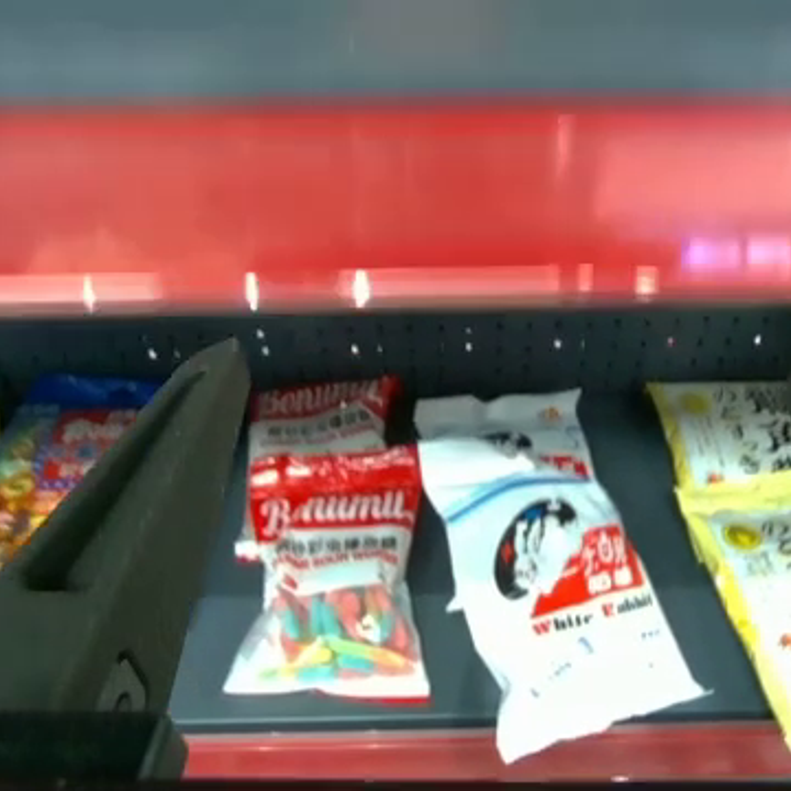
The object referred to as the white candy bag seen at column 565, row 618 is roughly 18.3 centimeters long.
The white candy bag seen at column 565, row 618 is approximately 11.9 centimeters in width.
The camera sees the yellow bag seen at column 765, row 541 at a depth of 51.6 centimeters.
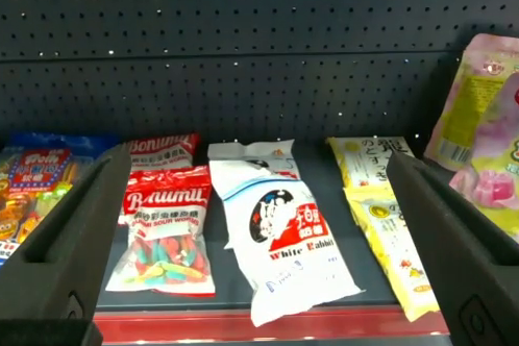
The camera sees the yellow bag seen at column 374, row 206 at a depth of 47.8 centimeters.
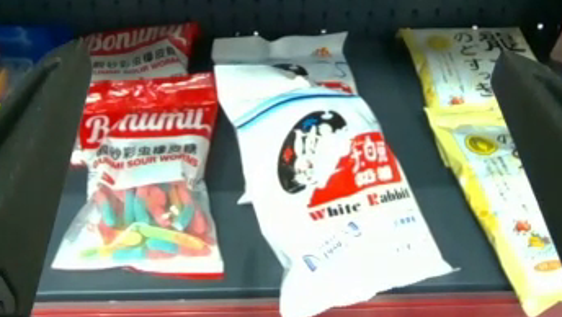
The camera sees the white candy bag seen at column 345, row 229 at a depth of 39.3 centimeters.
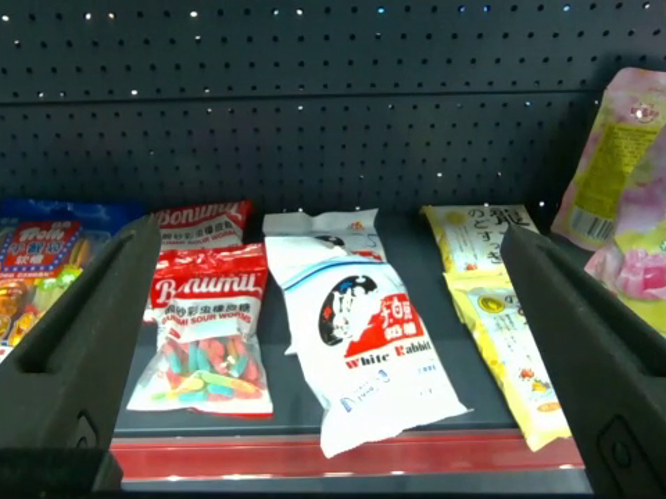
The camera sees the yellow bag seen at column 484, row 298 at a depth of 47.6 centimeters.
